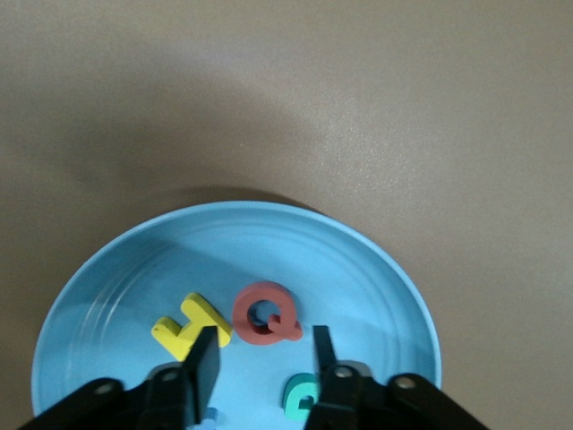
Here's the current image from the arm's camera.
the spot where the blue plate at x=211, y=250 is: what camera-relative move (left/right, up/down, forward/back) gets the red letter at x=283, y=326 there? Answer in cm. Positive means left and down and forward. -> (3, -4, -1)
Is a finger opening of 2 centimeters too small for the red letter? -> Yes
